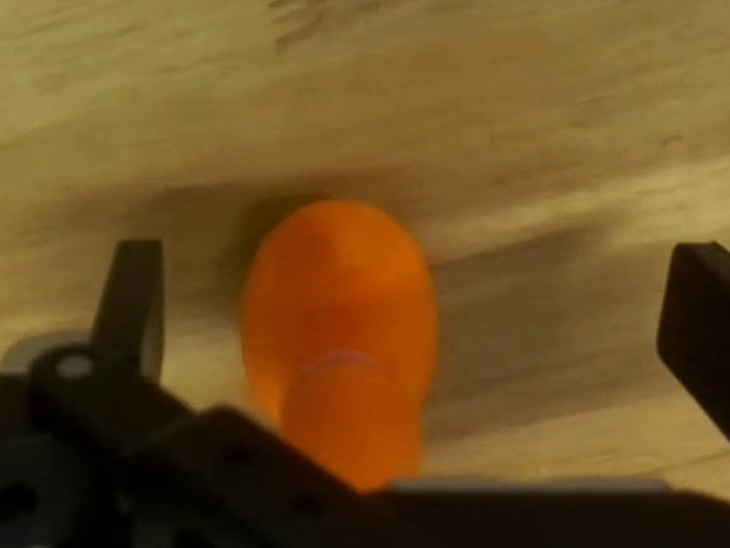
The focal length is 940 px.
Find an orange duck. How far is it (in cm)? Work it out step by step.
Pixel: (340, 284)
Edges: (241, 346), (437, 346)
Span in the image = 437 − 241 = 196 px
Physical span ≈ 3.5 cm
Depth = focal length × physical span ÷ span in the image = 940 × 3.5 ÷ 196 = 16.8 cm
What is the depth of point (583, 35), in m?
0.172
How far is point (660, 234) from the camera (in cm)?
18.4
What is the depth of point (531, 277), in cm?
18.7
